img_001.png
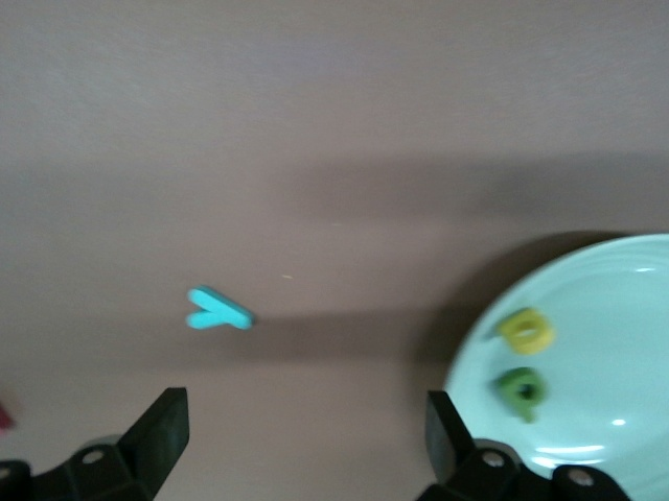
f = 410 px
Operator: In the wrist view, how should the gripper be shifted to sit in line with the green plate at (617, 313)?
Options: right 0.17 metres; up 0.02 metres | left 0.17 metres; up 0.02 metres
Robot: right 0.17 metres; up 0.02 metres
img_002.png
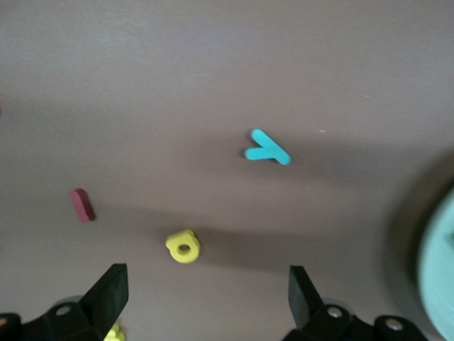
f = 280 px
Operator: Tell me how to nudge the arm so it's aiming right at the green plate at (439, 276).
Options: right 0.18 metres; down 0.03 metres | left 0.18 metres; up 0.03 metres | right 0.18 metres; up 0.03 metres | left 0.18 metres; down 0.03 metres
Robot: right 0.18 metres; down 0.03 metres
